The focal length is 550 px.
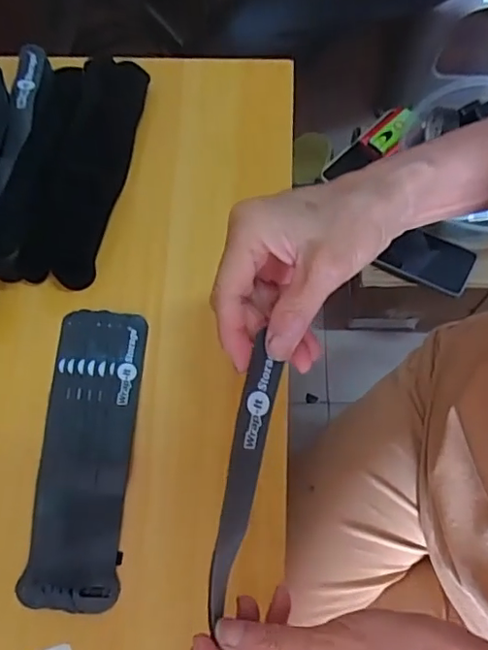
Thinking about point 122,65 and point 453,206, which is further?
point 122,65

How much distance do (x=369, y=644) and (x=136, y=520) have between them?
0.18 meters

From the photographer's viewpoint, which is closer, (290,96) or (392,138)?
(290,96)

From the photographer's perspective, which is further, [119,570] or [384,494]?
[384,494]

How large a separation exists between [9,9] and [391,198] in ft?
3.51

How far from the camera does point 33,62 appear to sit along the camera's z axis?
1.562 ft

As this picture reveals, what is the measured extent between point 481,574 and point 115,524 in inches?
9.41

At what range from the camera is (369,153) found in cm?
81.7

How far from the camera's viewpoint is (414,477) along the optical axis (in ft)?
1.34

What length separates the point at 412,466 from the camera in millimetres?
411

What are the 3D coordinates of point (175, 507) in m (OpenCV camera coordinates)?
(-0.045, 0.121, 0.353)

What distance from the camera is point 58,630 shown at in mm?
335

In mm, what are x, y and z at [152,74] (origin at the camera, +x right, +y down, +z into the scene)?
(-76, -209, 488)

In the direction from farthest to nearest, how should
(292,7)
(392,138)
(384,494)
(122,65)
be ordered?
(392,138) → (292,7) → (122,65) → (384,494)

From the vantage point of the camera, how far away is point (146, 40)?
1.07m

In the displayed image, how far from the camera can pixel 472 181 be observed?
0.32 m

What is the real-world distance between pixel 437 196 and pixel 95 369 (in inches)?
9.88

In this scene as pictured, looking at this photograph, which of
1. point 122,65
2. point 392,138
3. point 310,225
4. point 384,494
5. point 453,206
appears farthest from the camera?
point 392,138

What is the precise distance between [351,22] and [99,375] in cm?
61.1

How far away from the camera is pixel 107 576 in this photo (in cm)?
34.1

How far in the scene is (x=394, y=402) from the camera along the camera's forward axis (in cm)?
44.2

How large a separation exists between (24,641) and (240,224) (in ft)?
0.95

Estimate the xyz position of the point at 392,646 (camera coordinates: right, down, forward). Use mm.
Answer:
(66, 144, 231)
